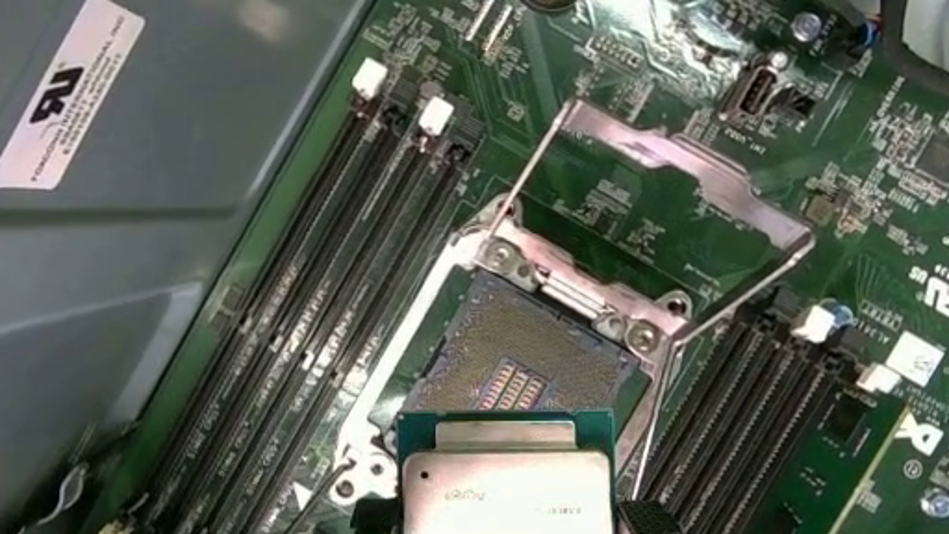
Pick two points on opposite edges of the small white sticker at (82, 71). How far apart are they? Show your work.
True size ~ 3.0 cm
Endpoints: (20, 187), (118, 6)
Size in the image = sqrt((118 - 20)**2 + (187 - 6)**2) = 206 px
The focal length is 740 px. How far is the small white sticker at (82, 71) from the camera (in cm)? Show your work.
Distance from the camera = focal length * true size / size in the image = 740 * 3.0 / 206 = 10.8 cm
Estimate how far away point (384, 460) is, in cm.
21.0
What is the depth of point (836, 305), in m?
0.205
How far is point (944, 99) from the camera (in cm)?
20.7
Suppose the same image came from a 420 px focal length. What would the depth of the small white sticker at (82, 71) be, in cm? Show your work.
Distance from the camera = focal length * true size / size in the image = 420 * 3.0 / 206 = 6.1 cm
